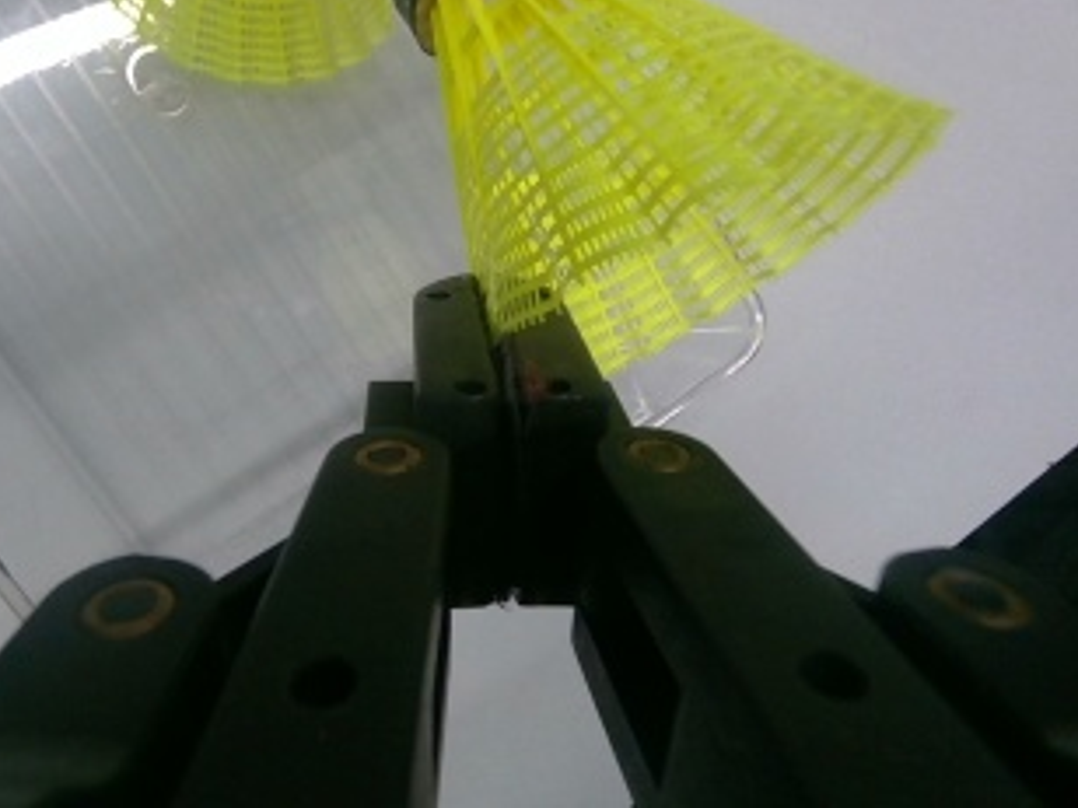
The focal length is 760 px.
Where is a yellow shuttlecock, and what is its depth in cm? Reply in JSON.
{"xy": [253, 26], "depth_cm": 19.9}
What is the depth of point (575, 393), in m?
0.087
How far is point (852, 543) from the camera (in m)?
0.270
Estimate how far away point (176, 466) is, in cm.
21.1
